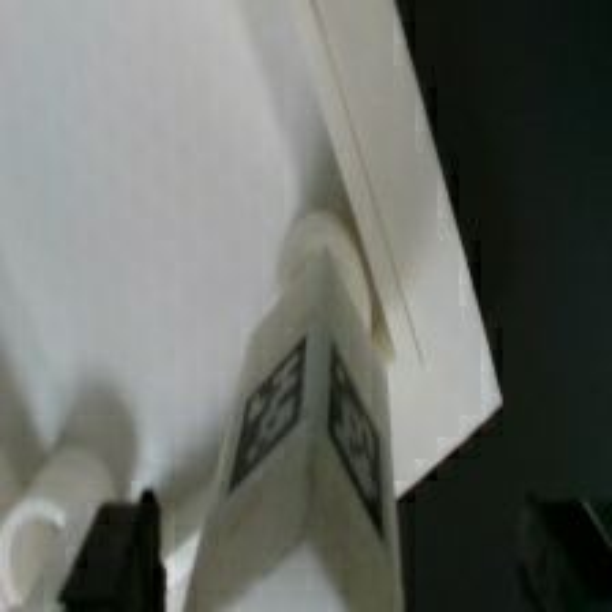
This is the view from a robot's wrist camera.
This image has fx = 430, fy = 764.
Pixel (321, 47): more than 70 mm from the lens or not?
yes

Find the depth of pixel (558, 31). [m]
approximately 0.156 m

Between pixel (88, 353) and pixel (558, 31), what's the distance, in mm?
approximately 191 mm

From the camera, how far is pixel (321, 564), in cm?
approximately 7.1 cm

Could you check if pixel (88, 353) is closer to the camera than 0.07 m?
no

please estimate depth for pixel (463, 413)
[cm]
approximately 14.9 cm

